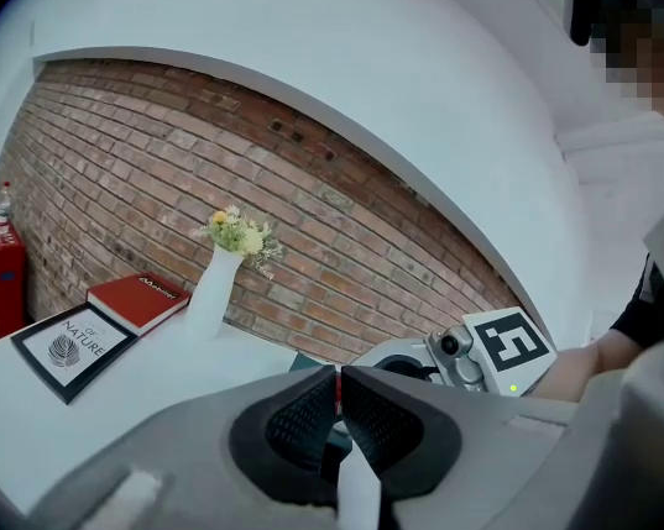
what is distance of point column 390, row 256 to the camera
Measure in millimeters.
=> Maybe 635 millimeters.
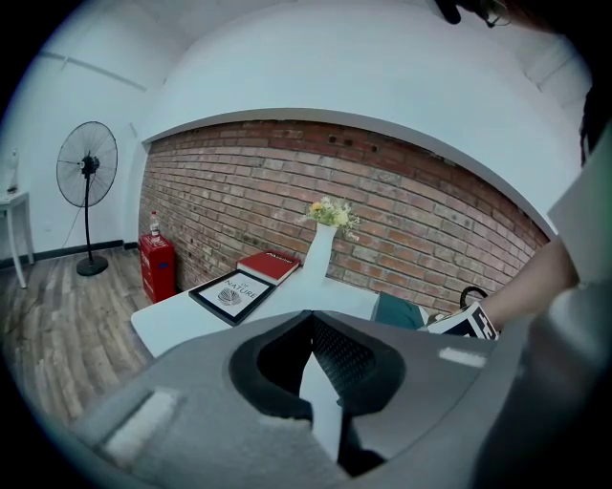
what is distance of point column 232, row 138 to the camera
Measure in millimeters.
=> Maybe 710 millimeters.
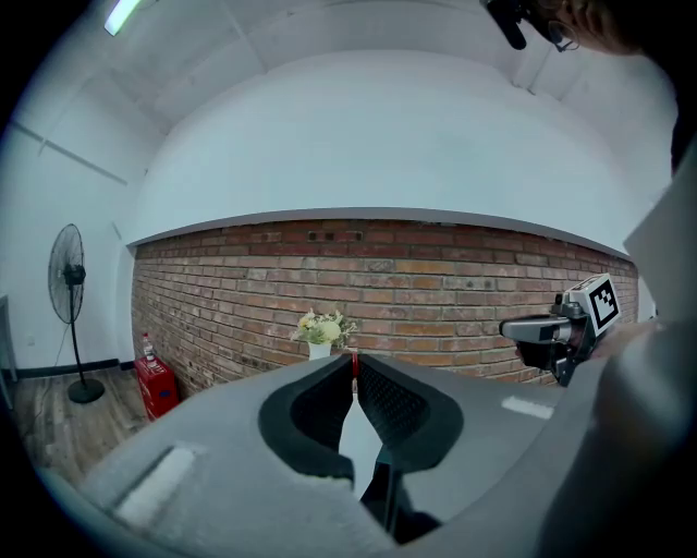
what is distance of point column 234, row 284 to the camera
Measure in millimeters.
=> Maybe 705 millimeters.
